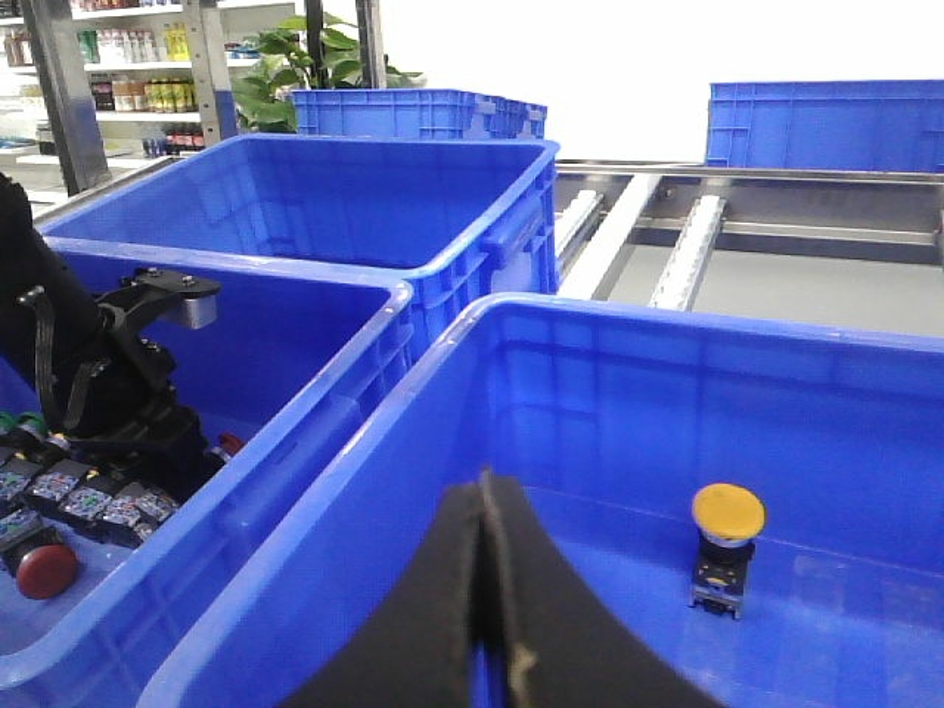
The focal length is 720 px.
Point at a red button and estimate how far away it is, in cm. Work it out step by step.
Location: (47, 568)
Opposite edges: (47, 546), (47, 598)
Size in pixels = 598 - 546 = 52 px
True size ≈ 3.6 cm
Distance from the camera = focal length * true size / size in pixels = 720 * 3.6 / 52 = 49.8 cm
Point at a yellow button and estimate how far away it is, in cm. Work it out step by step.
Location: (726, 509)
Opposite edges: (692, 511), (764, 511)
Size in pixels = 764 - 692 = 72 px
True size ≈ 3.8 cm
Distance from the camera = focal length * true size / size in pixels = 720 * 3.8 / 72 = 38.0 cm
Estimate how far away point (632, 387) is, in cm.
45.8
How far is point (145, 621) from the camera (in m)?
0.309
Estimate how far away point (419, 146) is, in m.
0.799
